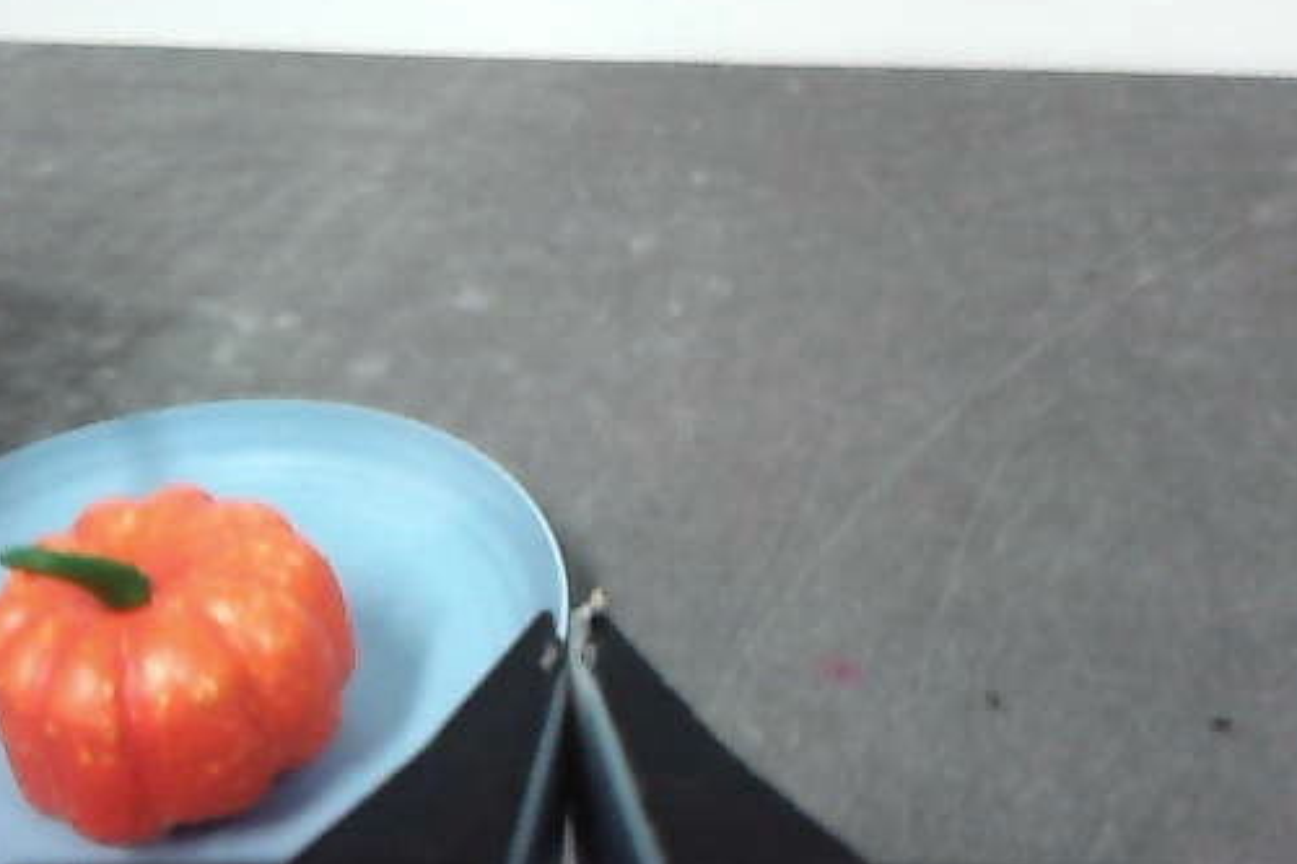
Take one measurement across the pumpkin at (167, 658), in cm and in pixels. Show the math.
Actual size ≈ 7.9 cm
Edge pixels: (117, 496), (217, 818)
Apparent size = sqrt((217 - 117)^2 + (818 - 496)^2) = 337 px
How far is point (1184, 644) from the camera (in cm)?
30.4
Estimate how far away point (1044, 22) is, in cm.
68.5
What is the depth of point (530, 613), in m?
0.31
